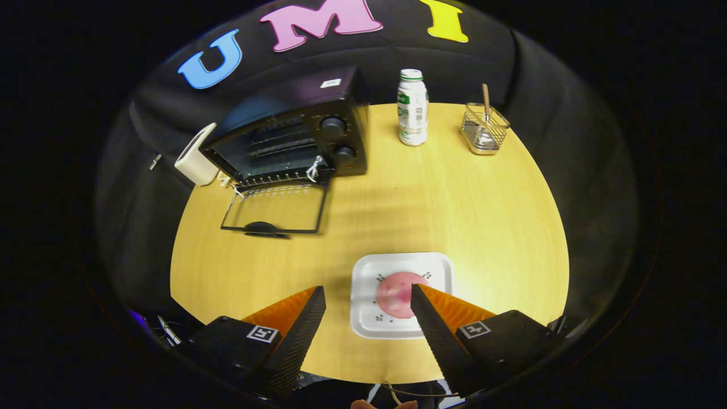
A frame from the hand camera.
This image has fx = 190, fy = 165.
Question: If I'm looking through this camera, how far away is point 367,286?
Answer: It's roughly 269 mm from the lens.

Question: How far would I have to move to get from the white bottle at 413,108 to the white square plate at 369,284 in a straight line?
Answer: Close to 361 mm.

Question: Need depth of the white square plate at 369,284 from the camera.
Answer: Close to 270 mm.

